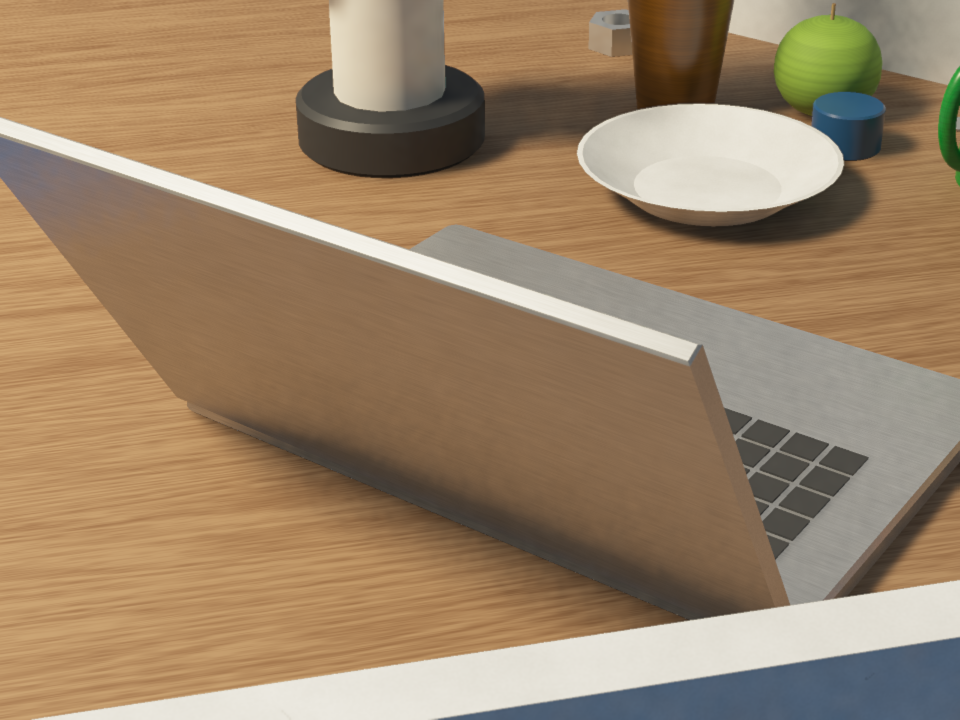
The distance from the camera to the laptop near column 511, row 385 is 57 cm.
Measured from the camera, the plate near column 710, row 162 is 104 cm away.
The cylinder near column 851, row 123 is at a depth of 103 cm.
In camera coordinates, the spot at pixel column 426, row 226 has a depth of 97 cm.
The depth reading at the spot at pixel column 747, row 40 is 123 cm.
